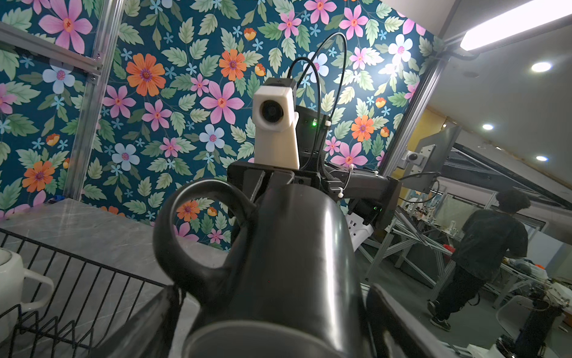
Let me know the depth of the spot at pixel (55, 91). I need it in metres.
0.498
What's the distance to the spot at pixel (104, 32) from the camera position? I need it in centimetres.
56.4
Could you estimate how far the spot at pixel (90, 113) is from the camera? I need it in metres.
0.605
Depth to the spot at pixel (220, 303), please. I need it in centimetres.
7.5
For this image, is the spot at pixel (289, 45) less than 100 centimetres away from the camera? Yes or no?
yes
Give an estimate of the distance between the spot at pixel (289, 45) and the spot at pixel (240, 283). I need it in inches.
29.7
